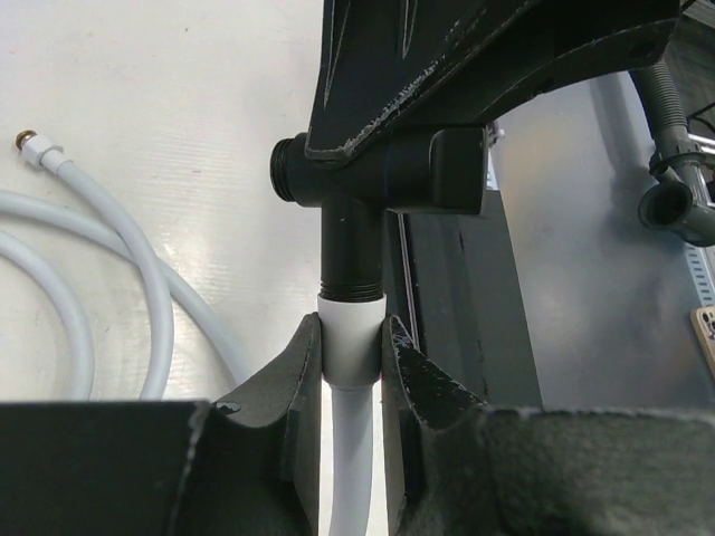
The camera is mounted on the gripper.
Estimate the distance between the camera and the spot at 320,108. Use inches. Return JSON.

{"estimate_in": 4.9}

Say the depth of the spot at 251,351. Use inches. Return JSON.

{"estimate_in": 13.6}

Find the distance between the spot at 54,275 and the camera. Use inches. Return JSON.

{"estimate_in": 11.9}

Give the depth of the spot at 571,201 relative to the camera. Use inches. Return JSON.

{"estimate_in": 22.5}

